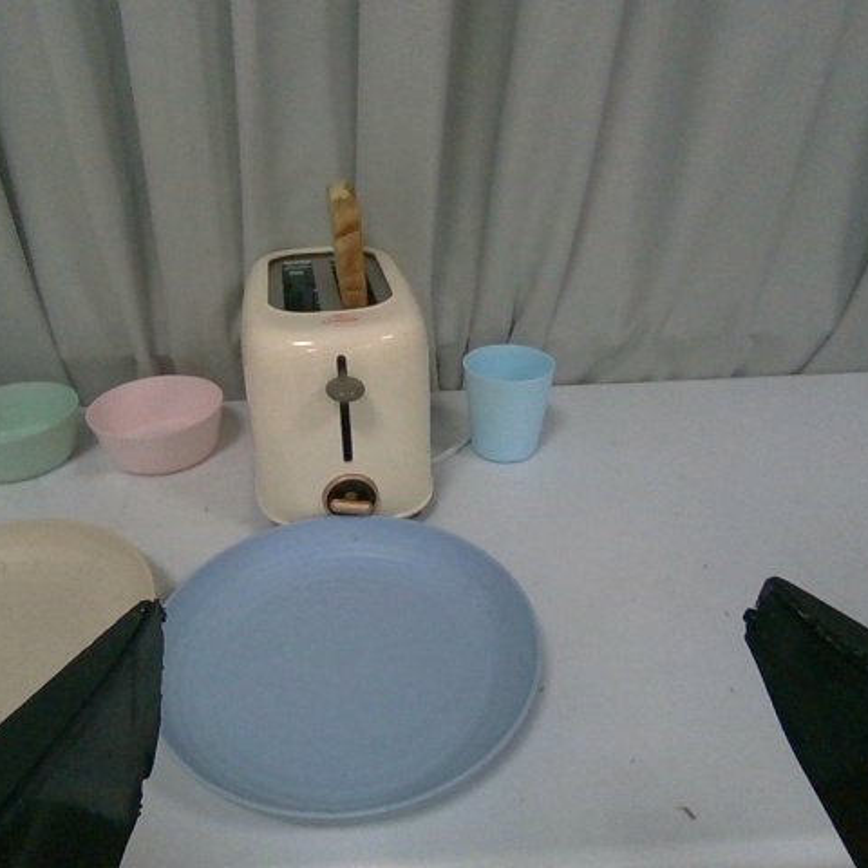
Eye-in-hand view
For alignment with the blue plate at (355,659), the direction of travel is left.
Measured along the approach axis, the fingertips are short of the blue plate by 9 inches.
